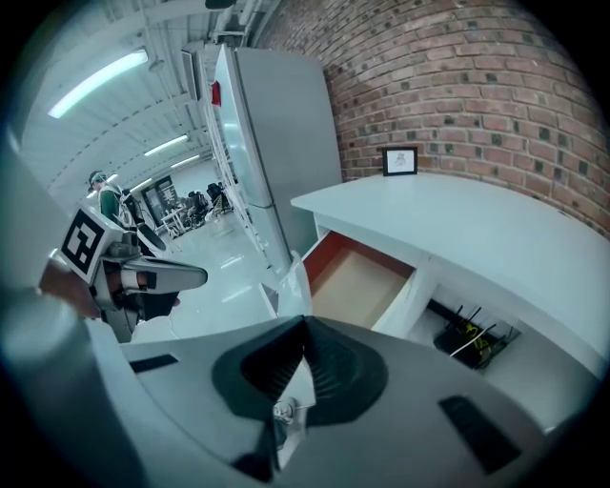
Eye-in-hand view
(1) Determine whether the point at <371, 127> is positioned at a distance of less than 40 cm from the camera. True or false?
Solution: false
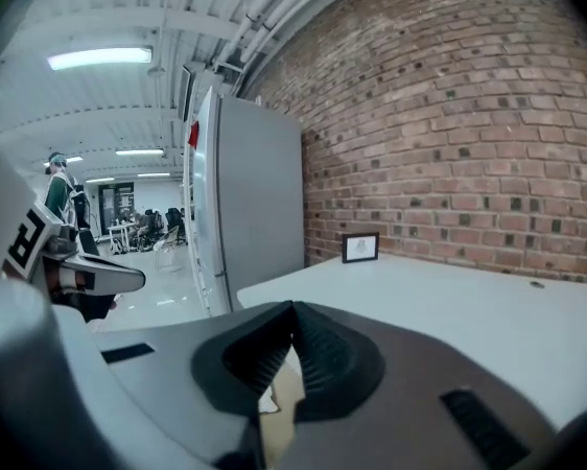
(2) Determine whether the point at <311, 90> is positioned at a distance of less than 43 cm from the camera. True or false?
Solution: false
